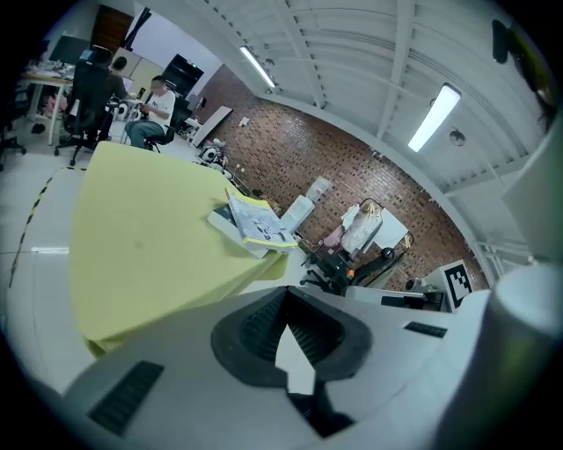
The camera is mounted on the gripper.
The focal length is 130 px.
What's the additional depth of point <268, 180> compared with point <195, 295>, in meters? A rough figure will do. 2.8 m
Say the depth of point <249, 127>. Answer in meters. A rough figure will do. 3.2 m
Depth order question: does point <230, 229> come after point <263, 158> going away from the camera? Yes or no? No
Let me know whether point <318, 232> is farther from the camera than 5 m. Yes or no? No
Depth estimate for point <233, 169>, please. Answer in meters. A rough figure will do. 3.4 m
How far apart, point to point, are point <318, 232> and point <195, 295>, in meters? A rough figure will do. 2.5 m
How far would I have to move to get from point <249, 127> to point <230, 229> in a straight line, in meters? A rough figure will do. 4.1 m
